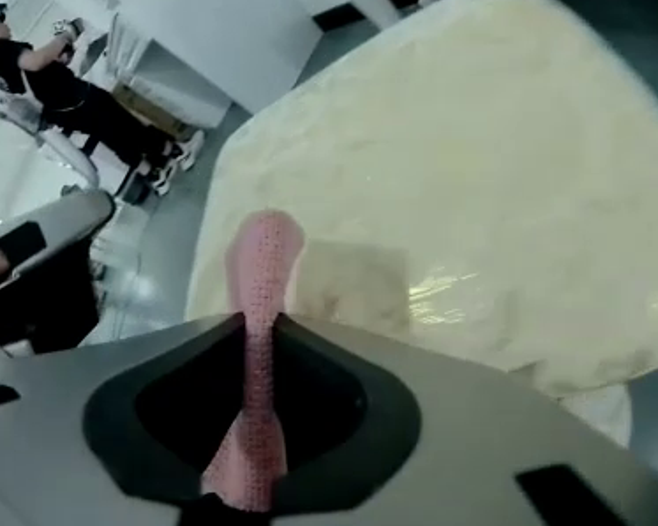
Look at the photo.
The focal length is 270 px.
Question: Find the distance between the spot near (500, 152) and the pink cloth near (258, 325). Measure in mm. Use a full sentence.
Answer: Measured in 3D, the distance from the spot near (500, 152) to the pink cloth near (258, 325) is 123 millimeters.

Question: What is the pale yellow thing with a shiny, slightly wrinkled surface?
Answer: A covered tabletop or padded surface

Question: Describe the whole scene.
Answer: A grey and black gripper fills the bottom of the view, with a strip of pink knitted-looking material in its opening. Beyond it is a large pale yellow surface with a glossy sheen. At the upper left, a person in dark clothes and light shoes stands near white furniture, and the view is tilted.

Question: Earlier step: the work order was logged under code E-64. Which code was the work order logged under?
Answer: E-64

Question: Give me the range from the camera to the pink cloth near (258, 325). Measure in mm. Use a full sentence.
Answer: Seen from the camera, the pink cloth near (258, 325) lies at a depth of 104 millimeters.

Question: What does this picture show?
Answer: A gripper holds a pink, textured piece of cloth-like material near a pale yellow surface, with a person in dark clothes in the background.

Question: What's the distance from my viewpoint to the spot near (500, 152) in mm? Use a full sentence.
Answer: Relative to the camera, the spot near (500, 152) sits at a depth of 104 millimeters.

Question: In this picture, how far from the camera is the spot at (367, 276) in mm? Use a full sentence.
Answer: From the viewpoint of this photo, the spot at (367, 276) is 129 millimeters away.

